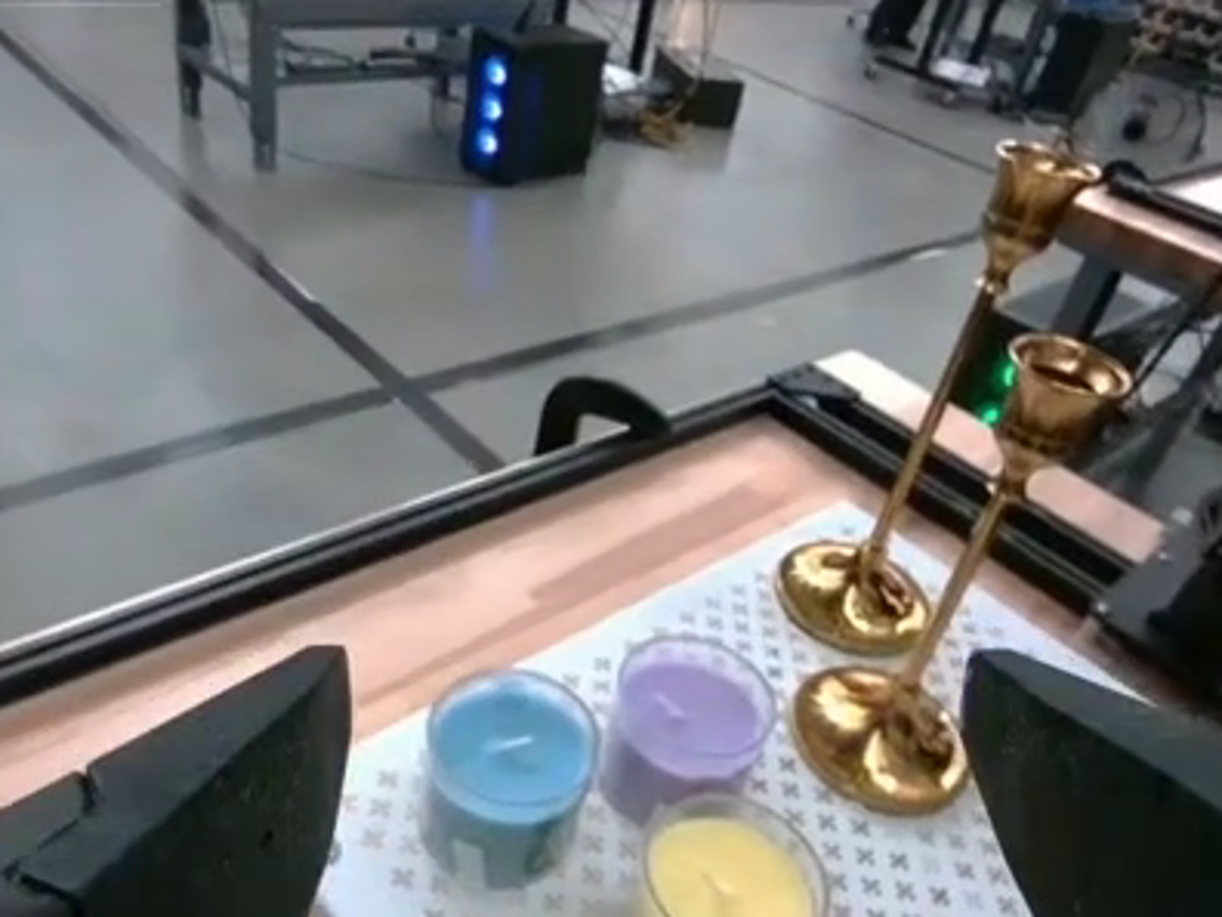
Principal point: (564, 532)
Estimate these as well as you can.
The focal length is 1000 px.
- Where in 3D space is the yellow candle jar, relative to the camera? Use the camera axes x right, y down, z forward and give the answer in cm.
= 4.4, 9.9, 26.2
